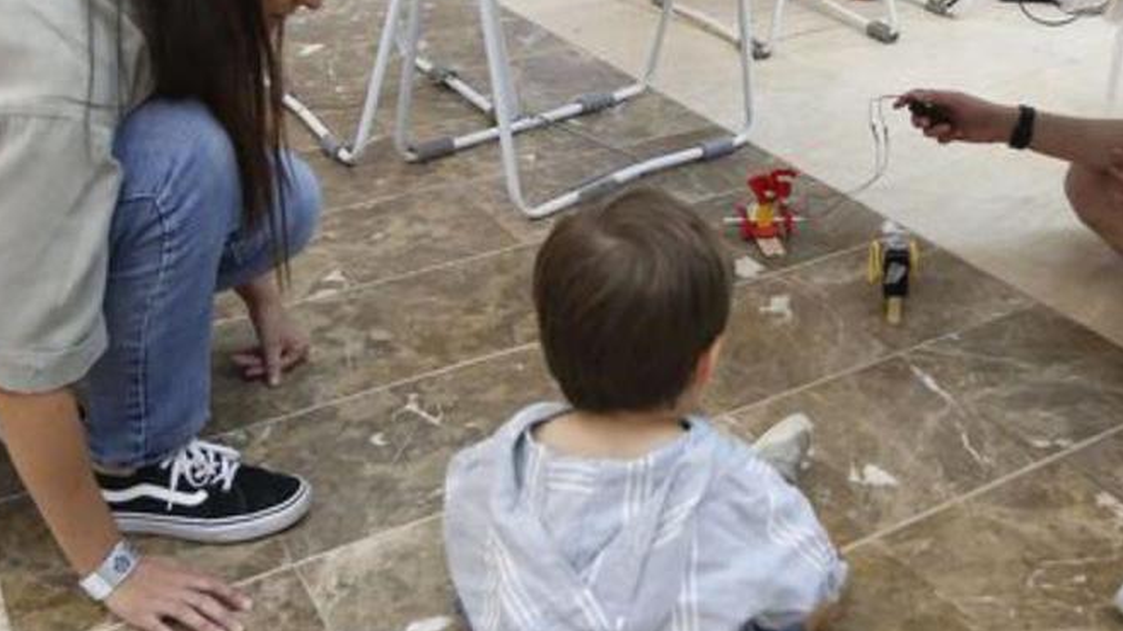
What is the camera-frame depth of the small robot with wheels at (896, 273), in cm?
181.2
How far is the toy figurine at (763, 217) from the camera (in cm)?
200.2
